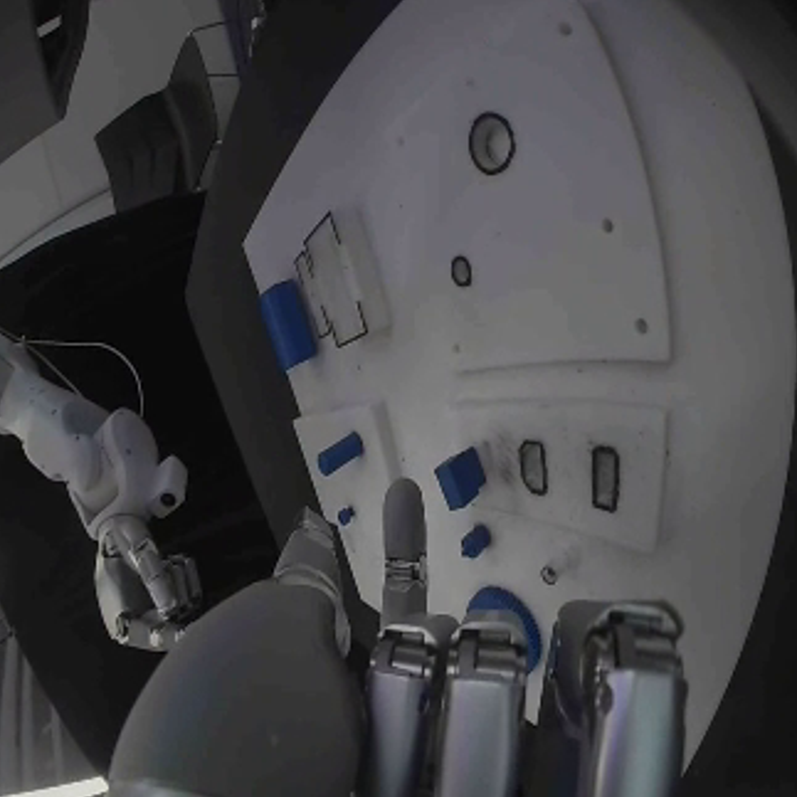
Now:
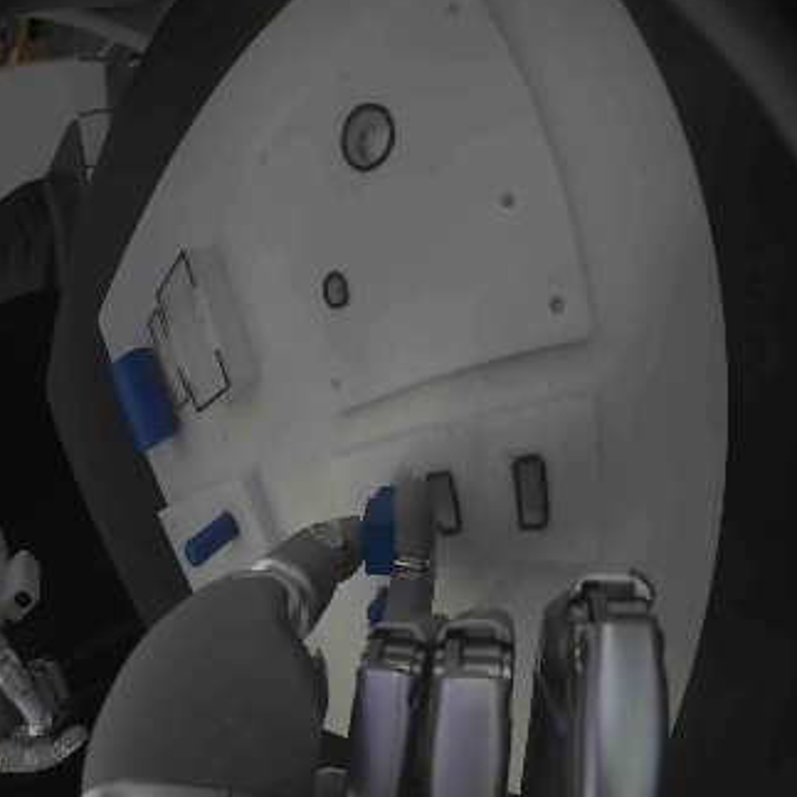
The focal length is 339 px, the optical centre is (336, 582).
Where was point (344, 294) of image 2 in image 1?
[468, 276]
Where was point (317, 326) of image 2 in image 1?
[444, 297]
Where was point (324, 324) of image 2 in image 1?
[450, 297]
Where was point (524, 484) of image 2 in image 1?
[600, 470]
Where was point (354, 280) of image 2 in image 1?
[476, 265]
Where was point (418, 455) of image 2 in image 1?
[518, 422]
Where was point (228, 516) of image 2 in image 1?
[356, 436]
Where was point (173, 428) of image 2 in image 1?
[313, 352]
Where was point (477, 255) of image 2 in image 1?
[577, 269]
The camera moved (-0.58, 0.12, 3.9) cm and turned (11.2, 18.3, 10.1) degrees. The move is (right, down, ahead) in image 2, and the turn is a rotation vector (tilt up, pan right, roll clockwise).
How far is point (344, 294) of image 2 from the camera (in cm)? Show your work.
In image 1: (468, 276)
Lens distortion: too large to triangulate
Estimated depth ≈ 11.7 cm
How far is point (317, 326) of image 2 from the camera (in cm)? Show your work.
In image 1: (444, 297)
Lens distortion: too large to triangulate
Estimated depth ≈ 13.2 cm
